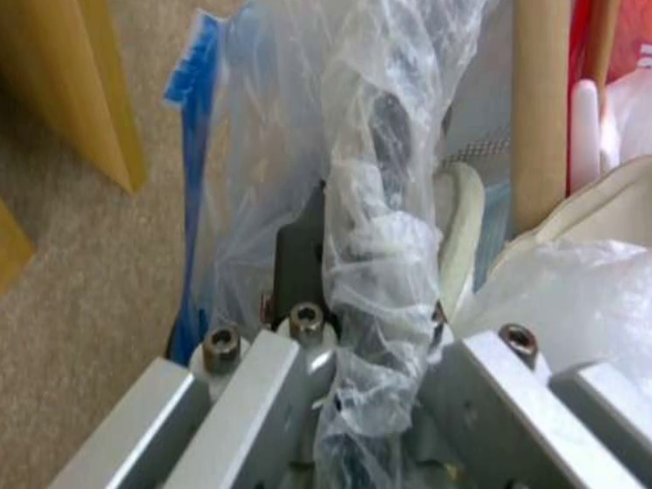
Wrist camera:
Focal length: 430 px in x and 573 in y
**Distance, the spot at x=105, y=30 to the pale slipper at x=622, y=207? Report lengths in centimeters.**
Straight-line distance, the spot at x=105, y=30 to the pale slipper at x=622, y=207: 35cm.

**Distance, the spot at x=4, y=325 to the spot at x=371, y=162? Report lengths in centimeters.**
Straight-line distance, the spot at x=4, y=325 to the spot at x=371, y=162: 43cm.

**Distance, the spot at x=133, y=128 to the spot at x=32, y=254? Report lengths in centimeters.**
Straight-line distance, the spot at x=133, y=128 to the spot at x=32, y=254: 14cm.

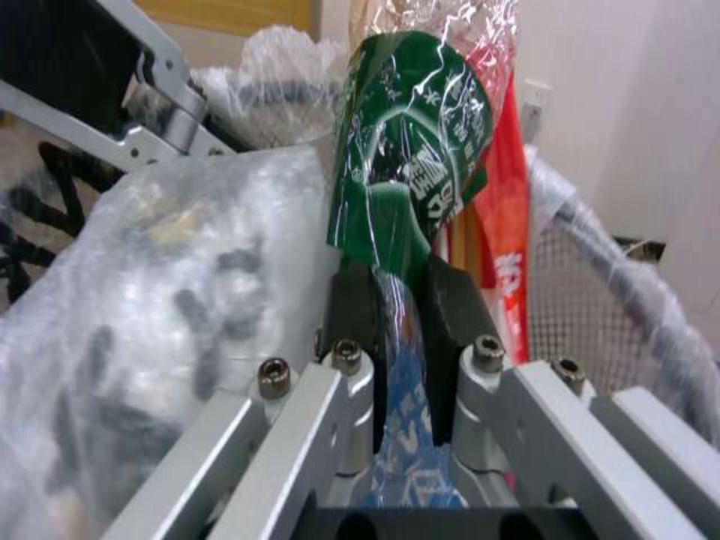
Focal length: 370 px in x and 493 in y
**Distance, the spot at x=456, y=174 to the spot at x=586, y=31? Report lengths in centimeters.**
Straight-line distance, the spot at x=456, y=174 to the spot at x=586, y=31: 124cm.

**Distance, the spot at x=385, y=160 to the spot at x=601, y=121? Report lengths in centimeters.**
Straight-line distance, the spot at x=385, y=160 to the spot at x=601, y=121: 134cm.

**Distance, the spot at x=526, y=94 to the spot at x=630, y=92? Report lengths in centimeters.**
Straight-line distance, the spot at x=526, y=94 to the spot at x=630, y=92: 36cm.

